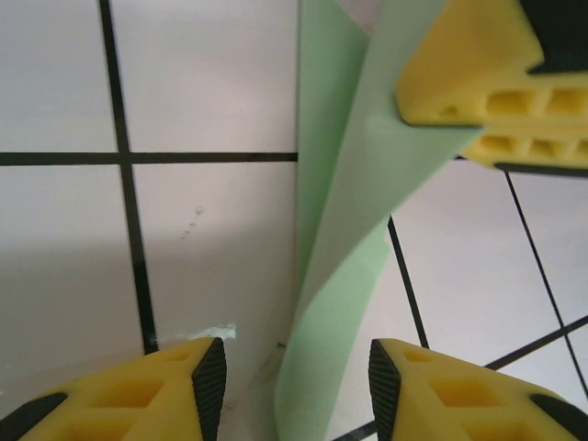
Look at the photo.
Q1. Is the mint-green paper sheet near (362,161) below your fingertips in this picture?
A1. no

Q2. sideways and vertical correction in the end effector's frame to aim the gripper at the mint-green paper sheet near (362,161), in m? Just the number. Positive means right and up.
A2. (+0.020, +0.040)

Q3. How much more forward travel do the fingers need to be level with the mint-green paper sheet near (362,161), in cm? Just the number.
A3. 3.8

